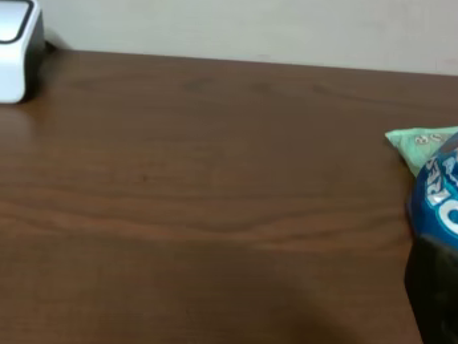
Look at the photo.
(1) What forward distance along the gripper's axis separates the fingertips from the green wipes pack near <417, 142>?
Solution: Looking down the gripper's axis, the fingertips are behind the green wipes pack near <417, 142> by 30 centimetres.
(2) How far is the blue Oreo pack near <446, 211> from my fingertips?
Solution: From the fingertips, the distance to the blue Oreo pack near <446, 211> comes to 29 centimetres.
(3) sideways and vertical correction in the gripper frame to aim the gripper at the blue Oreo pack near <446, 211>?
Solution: To line the gripper up with the blue Oreo pack near <446, 211> in its own frame, it should move 19 centimetres right and 12 centimetres down.
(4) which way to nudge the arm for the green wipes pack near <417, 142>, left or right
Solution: To line up with the green wipes pack near <417, 142>, the gripper must shift right.
